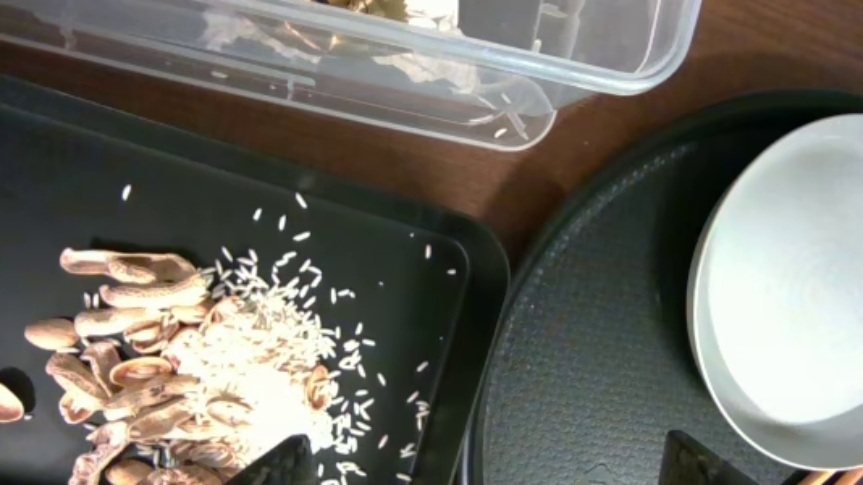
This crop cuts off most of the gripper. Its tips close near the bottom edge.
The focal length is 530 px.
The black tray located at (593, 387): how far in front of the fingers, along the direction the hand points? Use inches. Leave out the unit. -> 5.8
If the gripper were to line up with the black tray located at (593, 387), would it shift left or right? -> right
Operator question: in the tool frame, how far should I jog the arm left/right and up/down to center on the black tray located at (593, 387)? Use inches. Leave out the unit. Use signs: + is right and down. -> 2.1, 3.8
